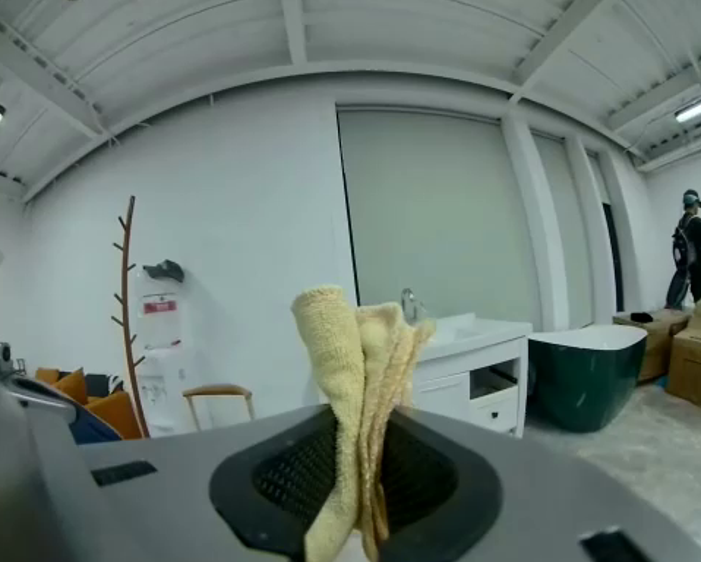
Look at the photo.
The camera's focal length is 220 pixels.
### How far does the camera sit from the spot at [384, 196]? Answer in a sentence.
The spot at [384, 196] is at a depth of 1.53 meters.

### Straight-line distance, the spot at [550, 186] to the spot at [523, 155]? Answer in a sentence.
The 3D distance between the spot at [550, 186] and the spot at [523, 155] comes to 0.53 meters.

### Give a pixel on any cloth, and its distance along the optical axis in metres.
[357, 379], 0.09 meters

